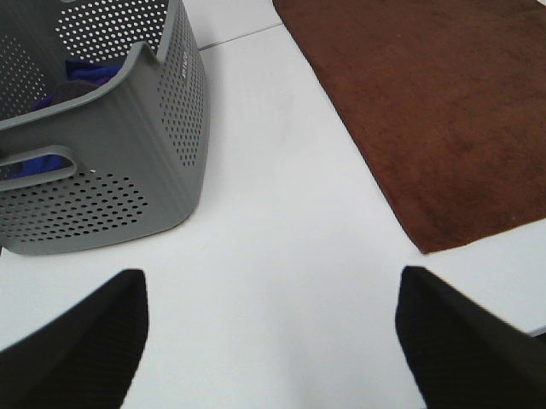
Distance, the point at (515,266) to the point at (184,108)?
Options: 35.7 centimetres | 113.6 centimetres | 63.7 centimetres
35.7 centimetres

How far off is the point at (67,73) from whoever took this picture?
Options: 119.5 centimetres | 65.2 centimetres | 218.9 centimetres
65.2 centimetres

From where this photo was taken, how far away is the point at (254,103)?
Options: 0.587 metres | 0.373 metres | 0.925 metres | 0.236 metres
0.587 metres

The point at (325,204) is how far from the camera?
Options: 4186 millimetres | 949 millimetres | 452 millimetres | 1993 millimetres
452 millimetres

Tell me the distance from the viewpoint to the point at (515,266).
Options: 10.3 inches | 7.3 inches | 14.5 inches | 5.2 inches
14.5 inches

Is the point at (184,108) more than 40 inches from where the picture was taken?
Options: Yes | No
No

